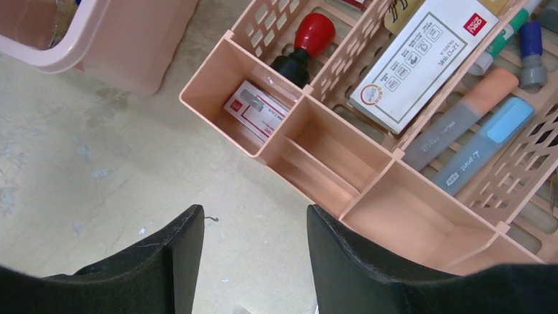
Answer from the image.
<question>Suppose the pink bin at pixel [117, 45] gets bumped leftward in the photo. Does that move it toward the centre?</question>
<answer>no</answer>
<question>Imagine wiping the image blank with a sideways stroke beginning at the right border. Does the pink bin at pixel [117, 45] vanish ahead of the centre point?</question>
<answer>no</answer>
